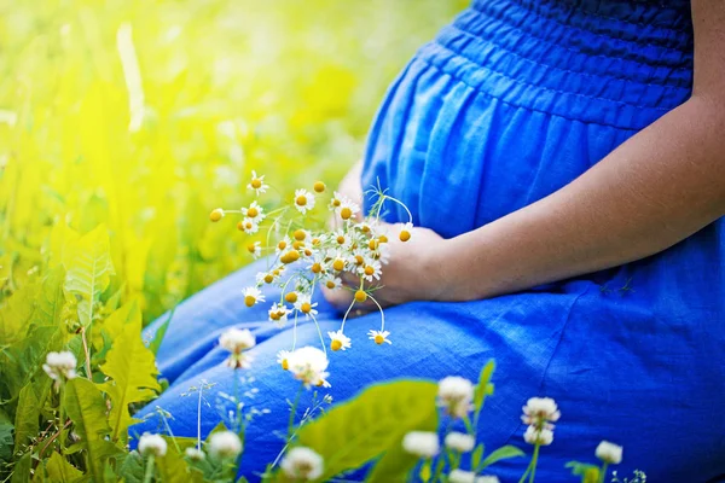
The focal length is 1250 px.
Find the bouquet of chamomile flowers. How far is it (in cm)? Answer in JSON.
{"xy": [317, 256], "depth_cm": 109.0}
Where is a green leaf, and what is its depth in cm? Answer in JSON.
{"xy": [128, 377], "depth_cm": 104.8}
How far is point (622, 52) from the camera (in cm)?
114.5
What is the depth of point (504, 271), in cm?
113.1
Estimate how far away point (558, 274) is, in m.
1.123
